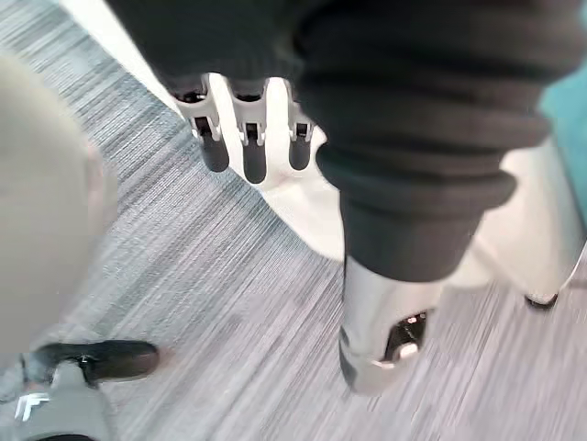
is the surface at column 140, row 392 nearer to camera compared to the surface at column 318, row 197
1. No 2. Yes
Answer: 1
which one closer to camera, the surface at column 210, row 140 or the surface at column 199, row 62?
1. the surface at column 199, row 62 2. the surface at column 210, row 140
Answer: 1
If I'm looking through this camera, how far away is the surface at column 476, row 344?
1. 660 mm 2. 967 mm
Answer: 2
